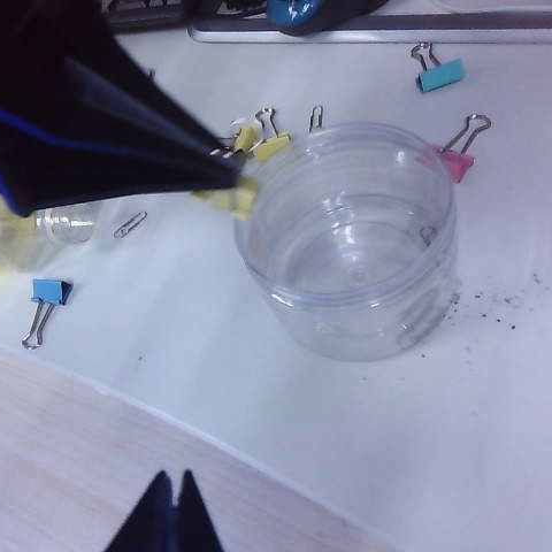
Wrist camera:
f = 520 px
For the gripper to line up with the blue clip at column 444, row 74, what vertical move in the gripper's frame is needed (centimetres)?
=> 1.7 cm up
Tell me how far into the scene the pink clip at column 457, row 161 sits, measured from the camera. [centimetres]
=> Approximately 29.5 cm
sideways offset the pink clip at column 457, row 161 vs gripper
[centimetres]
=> 13.3 cm right
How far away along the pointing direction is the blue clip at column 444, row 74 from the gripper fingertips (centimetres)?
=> Approximately 28.2 cm
